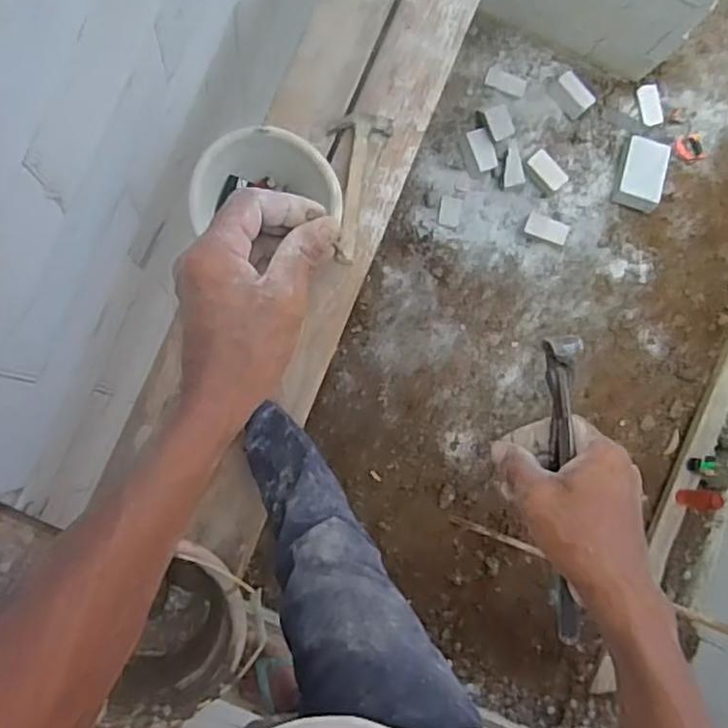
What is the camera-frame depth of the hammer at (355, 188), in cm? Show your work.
Edge pixels: (383, 116), (338, 261)
Real size across the line of sight: about 28.8 cm
Apparent size = sqrt((383 - 338)^2 + (261 - 116)^2) = 152 px
Focal length: about 680 px
Depth = focal length * real size / apparent size = 680 * 28.8 / 152 = 128.8 cm
